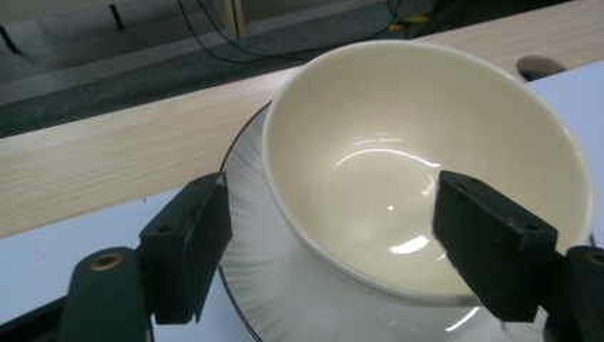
i need the depth for the spot at <495, 184>

13.7 cm

Could you check which is nearer to the camera, the spot at <372, 33> or the spot at <490, 133>?

The spot at <490, 133>

Depth of the spot at <225, 64> from the viewer?

130.7 cm

The spot at <173, 113> is how far from the camera?

24.7 cm

